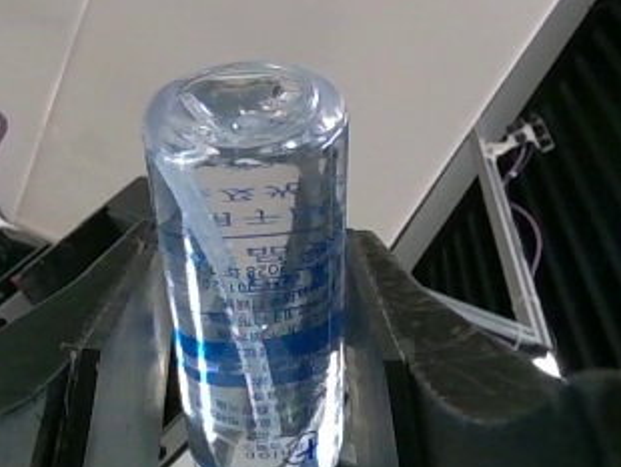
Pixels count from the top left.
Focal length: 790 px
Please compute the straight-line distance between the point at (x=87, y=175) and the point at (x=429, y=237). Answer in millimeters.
3549 mm
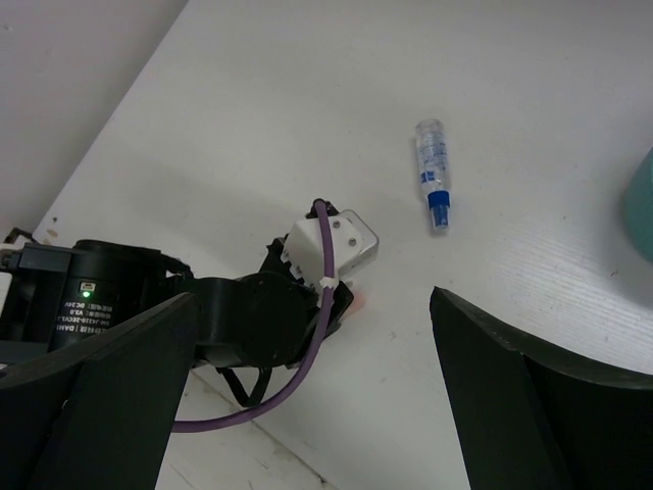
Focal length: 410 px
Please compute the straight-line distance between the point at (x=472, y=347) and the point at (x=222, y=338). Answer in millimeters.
142 mm
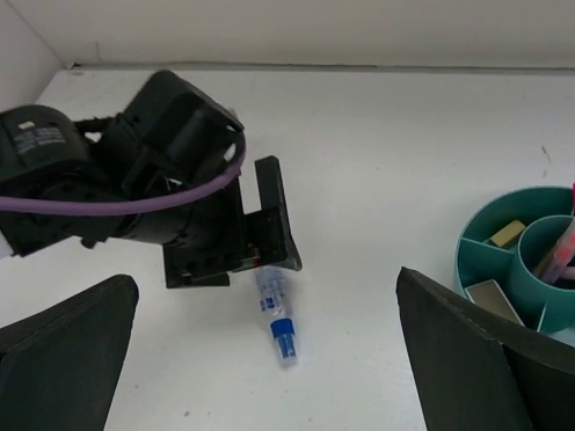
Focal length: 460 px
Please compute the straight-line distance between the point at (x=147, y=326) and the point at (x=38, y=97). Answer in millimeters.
550 mm
